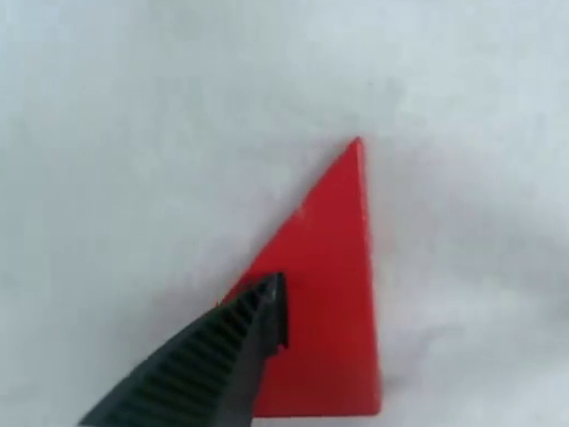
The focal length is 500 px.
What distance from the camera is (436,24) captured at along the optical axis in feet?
0.412

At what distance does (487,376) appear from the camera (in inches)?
5.51

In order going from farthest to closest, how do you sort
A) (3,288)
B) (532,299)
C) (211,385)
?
(3,288) > (532,299) > (211,385)

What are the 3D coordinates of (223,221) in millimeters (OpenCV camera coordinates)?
(-18, 2, 145)

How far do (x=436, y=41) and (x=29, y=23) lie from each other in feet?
0.367

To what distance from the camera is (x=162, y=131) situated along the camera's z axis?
0.143 m

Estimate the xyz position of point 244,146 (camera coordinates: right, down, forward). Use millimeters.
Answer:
(-11, -19, 140)

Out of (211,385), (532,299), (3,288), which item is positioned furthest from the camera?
(3,288)

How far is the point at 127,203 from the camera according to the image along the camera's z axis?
0.149 meters

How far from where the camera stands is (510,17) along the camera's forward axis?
0.122m

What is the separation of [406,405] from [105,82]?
0.128 meters

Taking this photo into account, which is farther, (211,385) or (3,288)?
(3,288)

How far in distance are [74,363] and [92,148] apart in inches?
2.72

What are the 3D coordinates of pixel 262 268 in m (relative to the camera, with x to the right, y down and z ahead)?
(-0.006, 0.016, 0.144)

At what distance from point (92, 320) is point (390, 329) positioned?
0.301 ft

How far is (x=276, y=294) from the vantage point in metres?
0.125

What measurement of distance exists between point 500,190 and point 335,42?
2.31 inches

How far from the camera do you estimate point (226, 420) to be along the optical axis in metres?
0.092

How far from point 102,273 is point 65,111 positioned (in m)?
0.048

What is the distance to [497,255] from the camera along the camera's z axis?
133mm

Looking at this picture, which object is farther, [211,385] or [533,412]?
[533,412]

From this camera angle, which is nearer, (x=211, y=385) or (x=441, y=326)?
(x=211, y=385)

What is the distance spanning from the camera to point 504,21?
12.3cm
